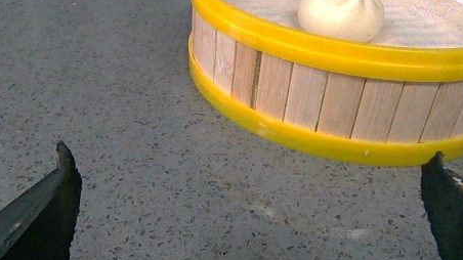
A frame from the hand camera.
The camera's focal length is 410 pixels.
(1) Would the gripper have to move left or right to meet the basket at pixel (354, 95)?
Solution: right
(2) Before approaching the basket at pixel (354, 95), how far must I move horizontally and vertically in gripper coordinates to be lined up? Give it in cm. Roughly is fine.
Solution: right 6 cm, down 3 cm
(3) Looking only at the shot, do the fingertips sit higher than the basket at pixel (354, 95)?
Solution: no
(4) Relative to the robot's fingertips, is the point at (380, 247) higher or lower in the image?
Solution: lower
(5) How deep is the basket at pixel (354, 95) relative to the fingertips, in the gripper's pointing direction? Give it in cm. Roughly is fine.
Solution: around 9 cm
